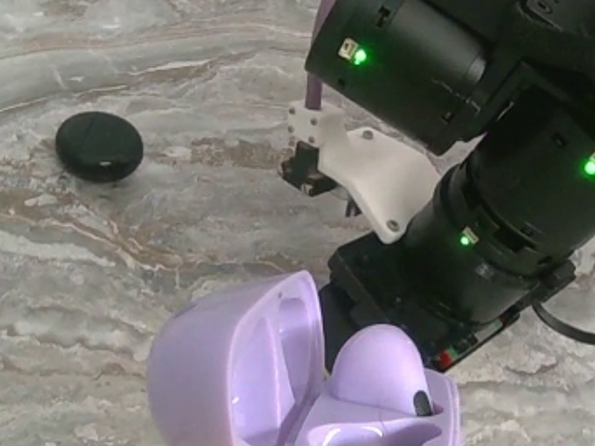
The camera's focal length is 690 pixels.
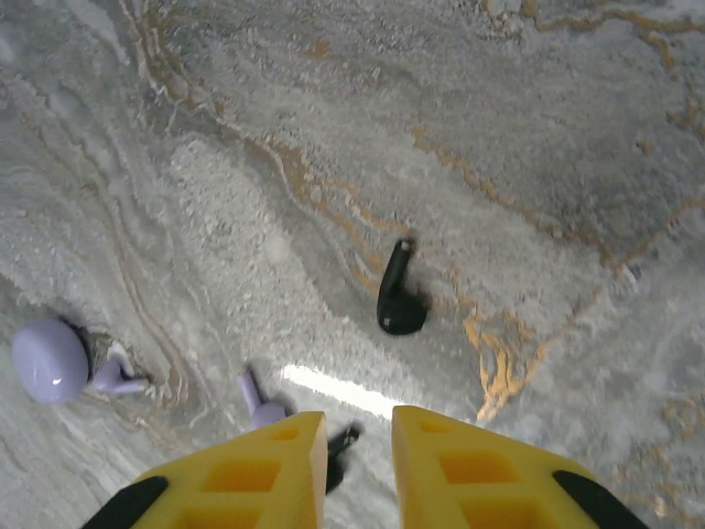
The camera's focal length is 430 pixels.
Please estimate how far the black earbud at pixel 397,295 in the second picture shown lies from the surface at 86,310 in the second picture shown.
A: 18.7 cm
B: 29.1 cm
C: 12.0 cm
A
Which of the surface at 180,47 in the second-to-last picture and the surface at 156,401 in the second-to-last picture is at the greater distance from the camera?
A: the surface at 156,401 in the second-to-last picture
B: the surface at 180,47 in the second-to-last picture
B
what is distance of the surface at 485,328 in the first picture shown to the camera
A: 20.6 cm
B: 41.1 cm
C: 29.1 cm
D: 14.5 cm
C
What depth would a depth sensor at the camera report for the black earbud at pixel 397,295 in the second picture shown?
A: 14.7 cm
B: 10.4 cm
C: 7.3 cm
A
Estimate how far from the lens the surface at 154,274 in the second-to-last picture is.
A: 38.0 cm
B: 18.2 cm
A
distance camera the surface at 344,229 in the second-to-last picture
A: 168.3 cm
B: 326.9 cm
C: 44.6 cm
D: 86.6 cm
C
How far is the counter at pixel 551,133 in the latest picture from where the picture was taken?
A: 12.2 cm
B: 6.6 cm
A
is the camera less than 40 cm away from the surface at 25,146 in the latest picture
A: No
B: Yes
B
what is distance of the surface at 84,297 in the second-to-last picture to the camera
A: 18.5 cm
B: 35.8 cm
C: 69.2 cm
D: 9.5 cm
B
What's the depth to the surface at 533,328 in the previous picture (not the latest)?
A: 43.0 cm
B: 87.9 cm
A
